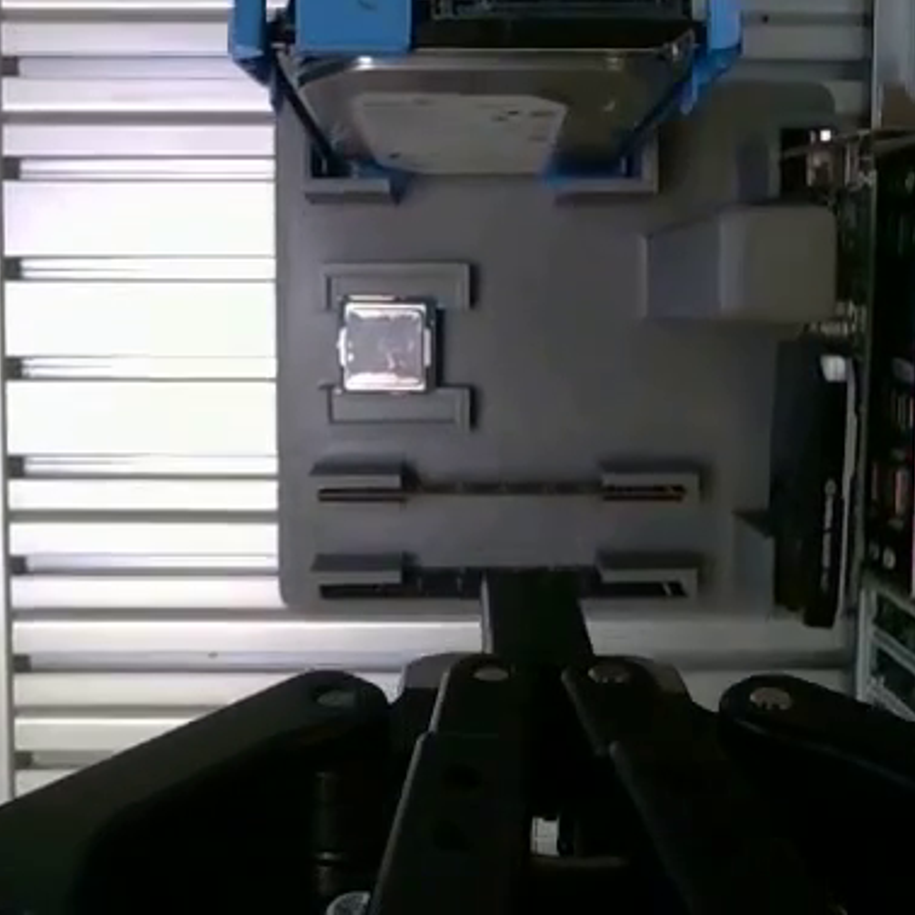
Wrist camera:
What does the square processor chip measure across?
34 mm
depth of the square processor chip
360 mm
